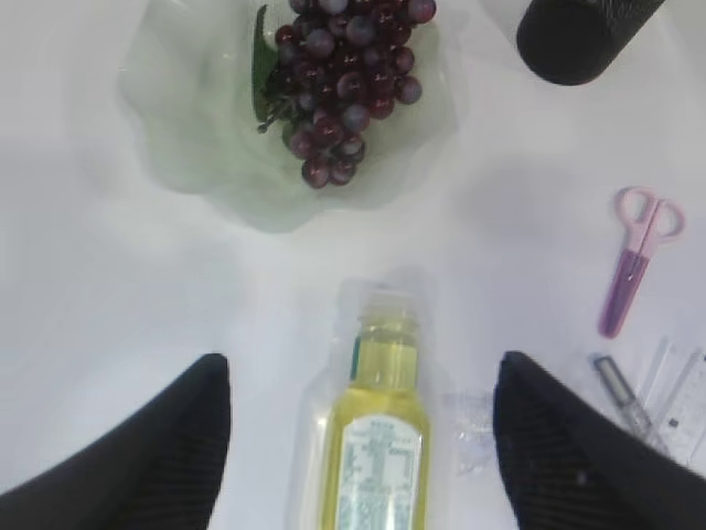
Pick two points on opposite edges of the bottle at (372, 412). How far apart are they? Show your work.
True size ≈ 5.5 cm
Endpoints: (333, 410), (427, 416)
Size in pixels = √((427 − 333)² + (416 − 410)²) = 94 px
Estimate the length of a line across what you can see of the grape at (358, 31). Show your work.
True size ≈ 1.7 cm
Endpoints: (346, 31), (374, 31)
Size in pixels = 374 − 346 = 28 px
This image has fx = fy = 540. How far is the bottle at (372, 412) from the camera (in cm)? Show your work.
Distance from the camera = focal length × true size ÷ size in pixels = 540 × 5.5 ÷ 94 = 31.6 cm
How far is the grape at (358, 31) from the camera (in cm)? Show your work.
Distance from the camera = focal length × true size ÷ size in pixels = 540 × 1.7 ÷ 28 = 32.8 cm
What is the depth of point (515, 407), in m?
0.105
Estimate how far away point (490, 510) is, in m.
0.350
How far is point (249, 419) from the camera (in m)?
0.358
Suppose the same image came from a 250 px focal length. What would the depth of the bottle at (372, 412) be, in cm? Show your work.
Distance from the camera = focal length × true size ÷ size in pixels = 250 × 5.5 ÷ 94 = 14.6 cm
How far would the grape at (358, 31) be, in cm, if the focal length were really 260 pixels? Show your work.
Distance from the camera = focal length × true size ÷ size in pixels = 260 × 1.7 ÷ 28 = 15.8 cm
